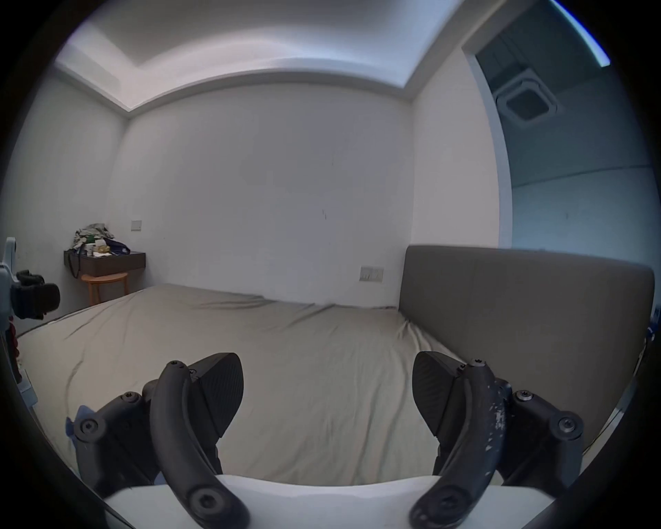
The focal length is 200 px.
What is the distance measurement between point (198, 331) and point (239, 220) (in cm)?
87.2

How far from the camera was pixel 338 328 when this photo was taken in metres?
1.026

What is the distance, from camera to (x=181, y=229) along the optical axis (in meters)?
1.281

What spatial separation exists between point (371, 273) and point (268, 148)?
4.095 ft

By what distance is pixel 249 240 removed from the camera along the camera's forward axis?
4.416ft

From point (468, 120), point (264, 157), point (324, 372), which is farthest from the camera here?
point (264, 157)

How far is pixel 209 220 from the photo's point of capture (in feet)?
4.266

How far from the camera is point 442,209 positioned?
104.2 cm

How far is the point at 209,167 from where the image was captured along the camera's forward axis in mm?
1252

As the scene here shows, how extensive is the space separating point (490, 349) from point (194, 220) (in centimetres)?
196.1

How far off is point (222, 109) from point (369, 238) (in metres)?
1.736

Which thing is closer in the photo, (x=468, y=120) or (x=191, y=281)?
(x=468, y=120)

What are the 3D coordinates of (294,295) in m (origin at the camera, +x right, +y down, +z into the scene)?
(-0.268, 0.221, 1.412)

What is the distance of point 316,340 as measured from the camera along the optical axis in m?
0.859

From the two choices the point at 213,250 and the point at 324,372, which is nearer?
the point at 324,372

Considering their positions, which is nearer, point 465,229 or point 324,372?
point 324,372

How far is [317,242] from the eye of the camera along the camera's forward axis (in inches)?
54.61

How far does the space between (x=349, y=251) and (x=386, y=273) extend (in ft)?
1.083

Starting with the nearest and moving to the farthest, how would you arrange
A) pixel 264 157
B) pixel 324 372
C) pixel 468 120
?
1. pixel 324 372
2. pixel 468 120
3. pixel 264 157

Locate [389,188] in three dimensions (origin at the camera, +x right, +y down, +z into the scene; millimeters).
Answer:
(453, -591, 1382)

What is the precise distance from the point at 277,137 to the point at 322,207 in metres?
0.686

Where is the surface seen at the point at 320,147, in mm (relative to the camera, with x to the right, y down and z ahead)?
(-77, -892, 1314)

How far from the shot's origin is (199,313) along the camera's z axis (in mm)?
917
